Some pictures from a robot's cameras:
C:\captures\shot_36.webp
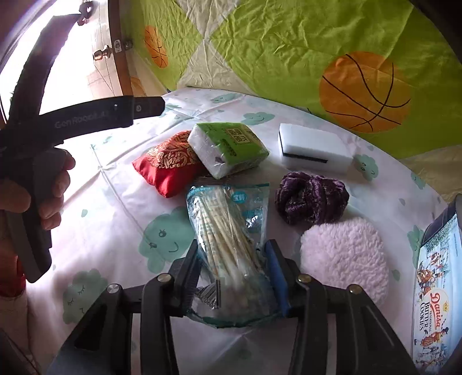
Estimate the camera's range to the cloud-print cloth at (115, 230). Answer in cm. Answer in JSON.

{"answer_cm": 14.0}

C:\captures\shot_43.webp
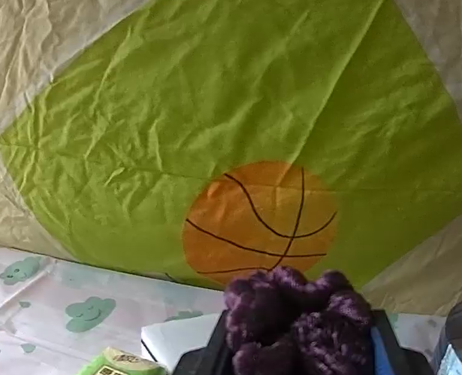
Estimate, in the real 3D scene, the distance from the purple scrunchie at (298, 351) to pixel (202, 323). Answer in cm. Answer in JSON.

{"answer_cm": 21.3}

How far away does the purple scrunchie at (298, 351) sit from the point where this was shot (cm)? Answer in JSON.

{"answer_cm": 9.4}

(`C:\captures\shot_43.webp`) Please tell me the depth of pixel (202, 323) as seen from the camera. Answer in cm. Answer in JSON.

{"answer_cm": 29.2}

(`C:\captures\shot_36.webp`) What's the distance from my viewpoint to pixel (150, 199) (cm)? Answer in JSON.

{"answer_cm": 16.4}

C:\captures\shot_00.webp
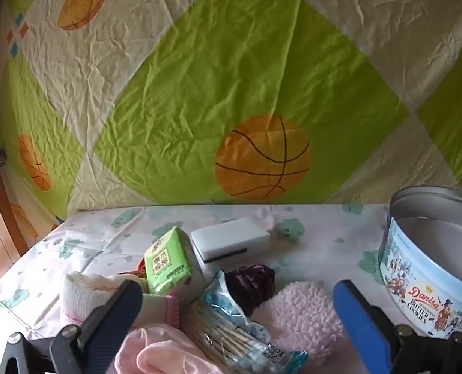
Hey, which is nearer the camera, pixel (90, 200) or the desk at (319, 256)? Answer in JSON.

{"answer": "desk at (319, 256)"}

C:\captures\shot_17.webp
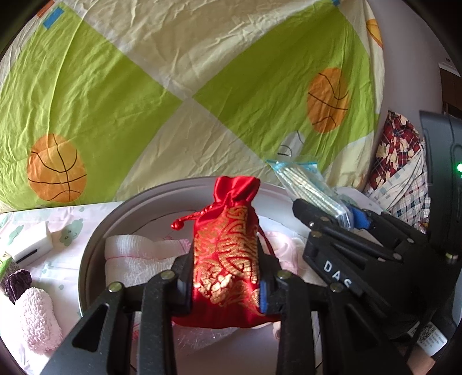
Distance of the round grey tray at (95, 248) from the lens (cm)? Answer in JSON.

{"answer_cm": 12.8}

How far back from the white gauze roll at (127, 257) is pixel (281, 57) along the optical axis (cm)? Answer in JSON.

{"answer_cm": 9.6}

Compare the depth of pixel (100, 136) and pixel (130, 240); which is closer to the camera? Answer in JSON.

{"answer": "pixel (130, 240)"}

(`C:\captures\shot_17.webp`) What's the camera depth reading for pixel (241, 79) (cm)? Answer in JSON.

{"answer_cm": 23.9}

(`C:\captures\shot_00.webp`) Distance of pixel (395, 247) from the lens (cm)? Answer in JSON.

{"answer_cm": 17.9}

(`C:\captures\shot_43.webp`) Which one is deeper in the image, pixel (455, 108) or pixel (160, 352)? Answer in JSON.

{"answer": "pixel (455, 108)"}

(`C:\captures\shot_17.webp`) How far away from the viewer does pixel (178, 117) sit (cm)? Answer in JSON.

{"answer_cm": 24.7}

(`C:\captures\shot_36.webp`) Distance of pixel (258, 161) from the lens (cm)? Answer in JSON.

{"answer_cm": 17.2}

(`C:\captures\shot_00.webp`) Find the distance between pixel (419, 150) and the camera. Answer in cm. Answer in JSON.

{"answer_cm": 30.6}

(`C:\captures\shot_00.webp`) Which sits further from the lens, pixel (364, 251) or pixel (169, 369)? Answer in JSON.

{"answer": "pixel (364, 251)"}

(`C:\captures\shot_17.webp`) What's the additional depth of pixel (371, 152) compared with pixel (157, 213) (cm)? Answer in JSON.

{"answer_cm": 12.2}

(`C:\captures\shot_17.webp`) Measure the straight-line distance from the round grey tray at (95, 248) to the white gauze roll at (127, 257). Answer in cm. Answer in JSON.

{"answer_cm": 3.5}

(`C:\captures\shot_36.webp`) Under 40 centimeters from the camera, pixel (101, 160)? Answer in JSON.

{"answer": true}

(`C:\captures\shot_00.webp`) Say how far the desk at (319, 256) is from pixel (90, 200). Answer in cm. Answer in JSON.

{"answer_cm": 46.7}

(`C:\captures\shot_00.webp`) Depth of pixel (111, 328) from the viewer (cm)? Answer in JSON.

{"answer_cm": 6.9}

